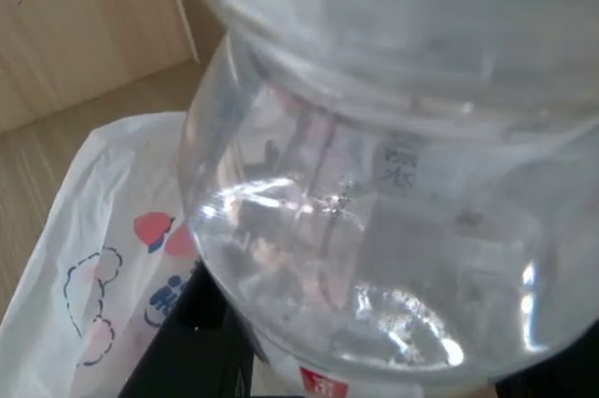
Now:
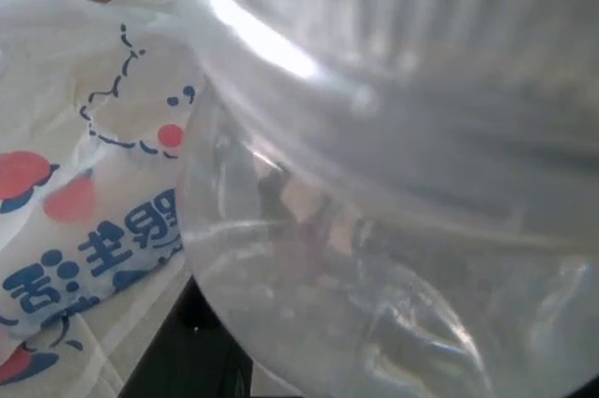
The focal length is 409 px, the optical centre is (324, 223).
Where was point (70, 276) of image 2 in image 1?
hidden
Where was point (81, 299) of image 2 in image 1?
hidden
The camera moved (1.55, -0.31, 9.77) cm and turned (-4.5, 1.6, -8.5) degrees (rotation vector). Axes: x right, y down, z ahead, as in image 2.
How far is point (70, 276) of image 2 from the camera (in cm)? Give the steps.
In image 1: hidden, so can't triangulate
Depth ≈ 18.9 cm
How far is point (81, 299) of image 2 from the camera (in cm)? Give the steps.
In image 1: hidden, so can't triangulate
Depth ≈ 19.1 cm
